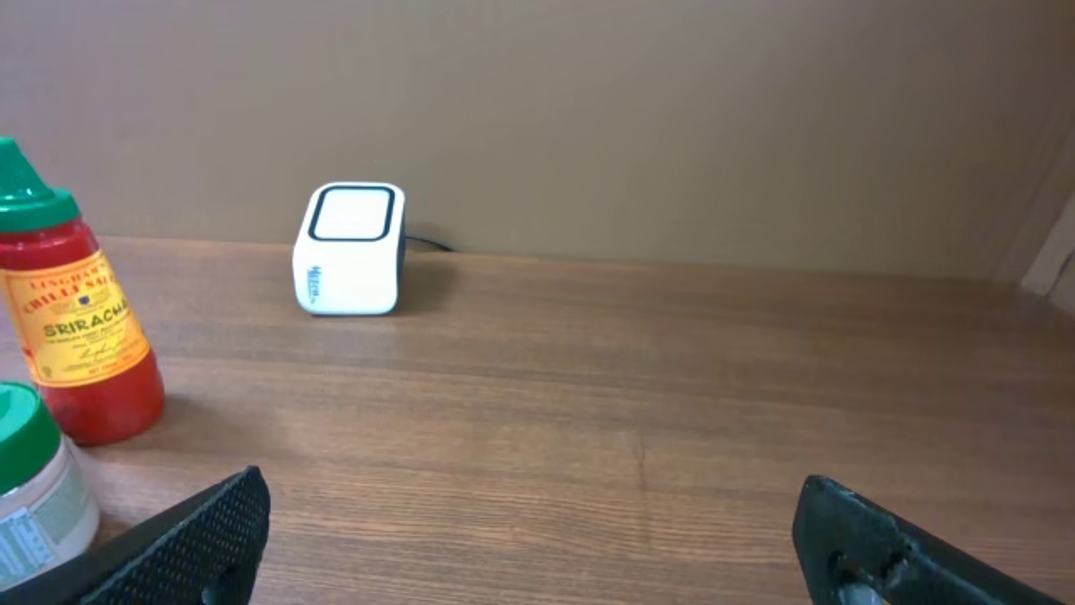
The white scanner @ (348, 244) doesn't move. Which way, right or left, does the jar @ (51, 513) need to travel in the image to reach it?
right
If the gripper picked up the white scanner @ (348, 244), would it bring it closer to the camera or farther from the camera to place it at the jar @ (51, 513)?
closer
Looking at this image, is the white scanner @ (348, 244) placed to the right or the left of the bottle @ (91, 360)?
right
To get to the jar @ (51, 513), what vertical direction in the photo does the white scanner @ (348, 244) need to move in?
down
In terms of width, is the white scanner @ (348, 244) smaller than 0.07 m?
no
